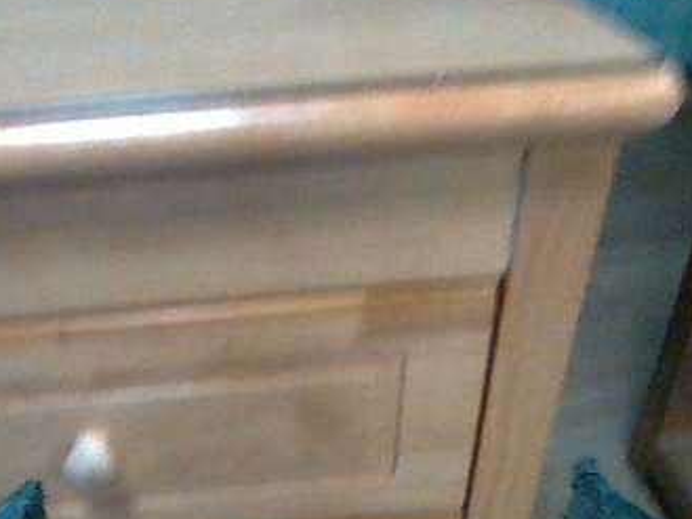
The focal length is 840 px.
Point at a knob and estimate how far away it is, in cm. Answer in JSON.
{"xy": [89, 467], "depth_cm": 40.1}
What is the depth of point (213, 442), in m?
0.412
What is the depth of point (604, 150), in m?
0.335
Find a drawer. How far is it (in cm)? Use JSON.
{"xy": [280, 410], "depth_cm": 40.4}
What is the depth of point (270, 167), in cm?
32.3
